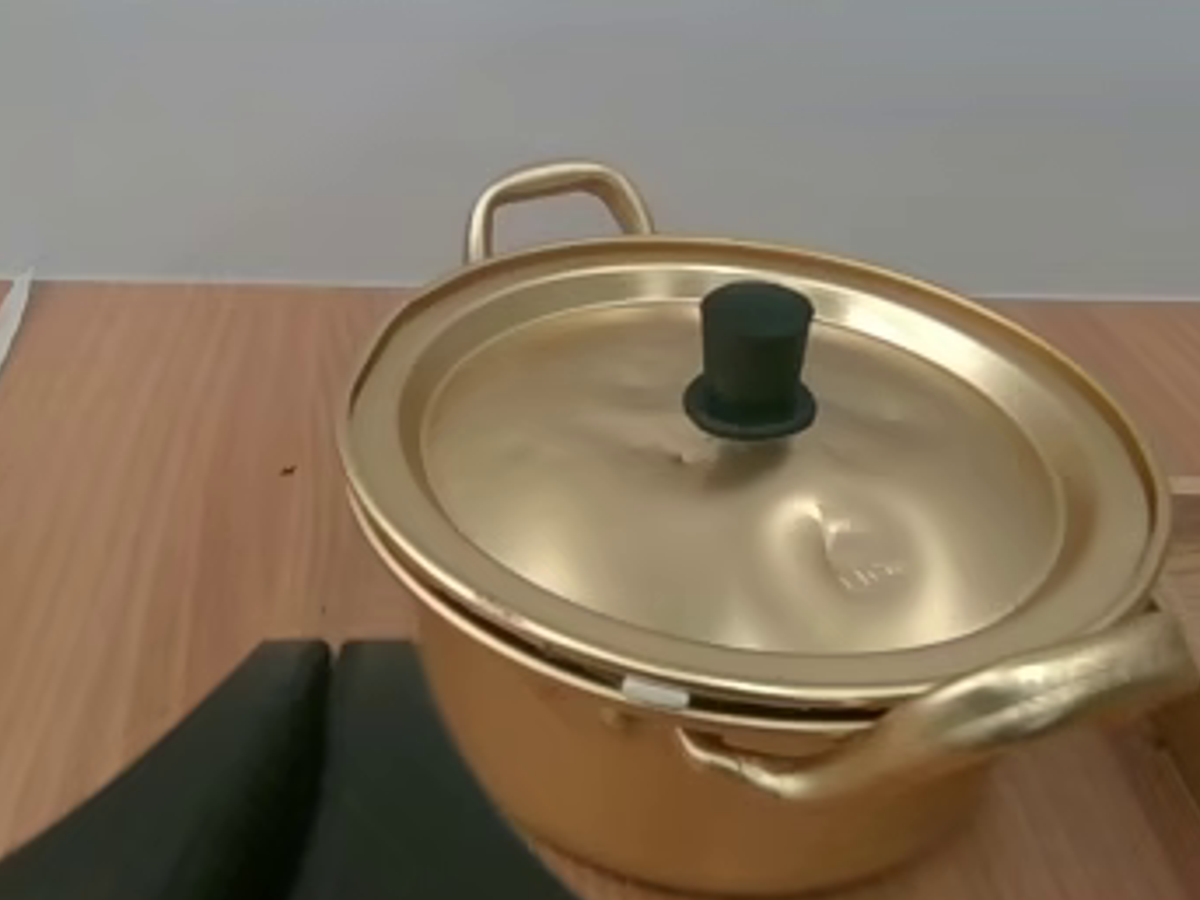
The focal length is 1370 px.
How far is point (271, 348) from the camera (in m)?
0.456
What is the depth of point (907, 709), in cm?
20.8
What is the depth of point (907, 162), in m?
0.475
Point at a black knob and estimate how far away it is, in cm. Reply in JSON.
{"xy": [753, 365], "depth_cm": 27.2}
